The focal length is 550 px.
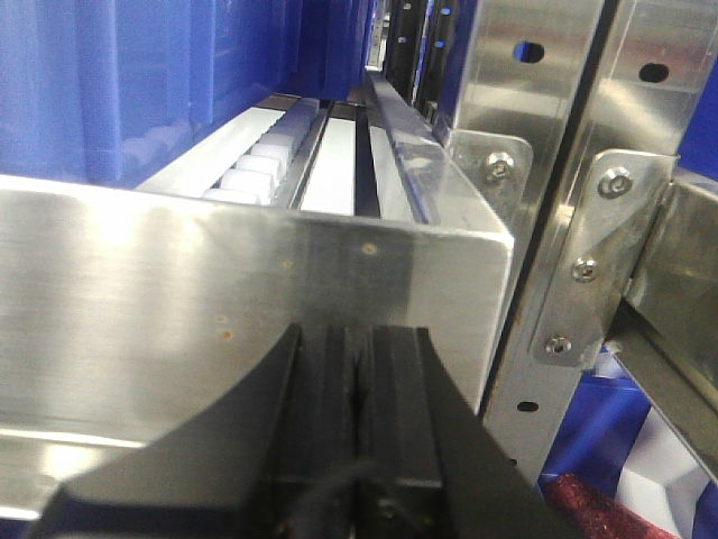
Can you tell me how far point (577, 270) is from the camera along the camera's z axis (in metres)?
0.27

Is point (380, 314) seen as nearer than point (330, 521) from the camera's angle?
No

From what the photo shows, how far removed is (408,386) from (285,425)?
0.02 meters

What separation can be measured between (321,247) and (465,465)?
0.06 meters

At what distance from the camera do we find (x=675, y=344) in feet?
0.92

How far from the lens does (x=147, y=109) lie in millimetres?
203

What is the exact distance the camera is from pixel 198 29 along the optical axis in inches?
10.31

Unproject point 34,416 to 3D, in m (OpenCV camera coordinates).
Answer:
(-0.084, 0.046, 0.150)

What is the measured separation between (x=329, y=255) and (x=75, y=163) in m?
0.10

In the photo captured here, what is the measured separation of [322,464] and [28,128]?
0.12 meters

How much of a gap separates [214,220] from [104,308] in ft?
0.13

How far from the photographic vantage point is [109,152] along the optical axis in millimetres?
174

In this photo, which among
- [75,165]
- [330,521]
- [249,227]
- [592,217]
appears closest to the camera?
[330,521]

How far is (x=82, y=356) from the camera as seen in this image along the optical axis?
0.14 meters

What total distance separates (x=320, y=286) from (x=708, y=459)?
22.2cm

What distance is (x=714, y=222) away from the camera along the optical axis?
0.793 feet

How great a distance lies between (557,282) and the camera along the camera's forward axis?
0.28 m

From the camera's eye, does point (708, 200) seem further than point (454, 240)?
Yes

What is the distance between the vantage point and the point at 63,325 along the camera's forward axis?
0.14 m

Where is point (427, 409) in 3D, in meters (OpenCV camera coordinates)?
(0.012, 0.025, 0.083)

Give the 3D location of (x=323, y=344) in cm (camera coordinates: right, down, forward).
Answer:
(-0.4, 2.0, 10.9)

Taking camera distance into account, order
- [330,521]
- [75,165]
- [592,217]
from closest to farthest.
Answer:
1. [330,521]
2. [75,165]
3. [592,217]
